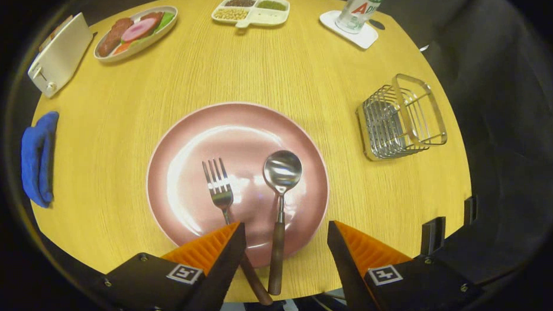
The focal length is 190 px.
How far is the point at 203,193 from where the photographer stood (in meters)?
0.199

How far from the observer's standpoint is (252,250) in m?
0.187

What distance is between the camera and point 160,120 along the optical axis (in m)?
0.218

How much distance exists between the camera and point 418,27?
0.436 meters

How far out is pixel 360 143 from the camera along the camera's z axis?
25.4 cm

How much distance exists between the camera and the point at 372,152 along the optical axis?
23.2 cm

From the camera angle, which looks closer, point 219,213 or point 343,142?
point 219,213

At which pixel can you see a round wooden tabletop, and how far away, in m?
[287, 77], 0.267 m

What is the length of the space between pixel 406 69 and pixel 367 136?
0.282 metres

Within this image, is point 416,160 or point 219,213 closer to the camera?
point 219,213

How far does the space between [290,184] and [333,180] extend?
6.2cm

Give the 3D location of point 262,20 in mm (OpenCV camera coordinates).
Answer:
(-33, -294, 285)

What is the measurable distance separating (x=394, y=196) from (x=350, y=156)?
0.325ft

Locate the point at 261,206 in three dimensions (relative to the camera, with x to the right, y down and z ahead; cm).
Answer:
(-1.8, 6.5, 20.8)

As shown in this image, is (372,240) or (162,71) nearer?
(372,240)

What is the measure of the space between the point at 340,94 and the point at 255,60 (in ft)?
0.478

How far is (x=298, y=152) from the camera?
0.741 ft

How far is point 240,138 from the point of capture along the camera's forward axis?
22.1cm
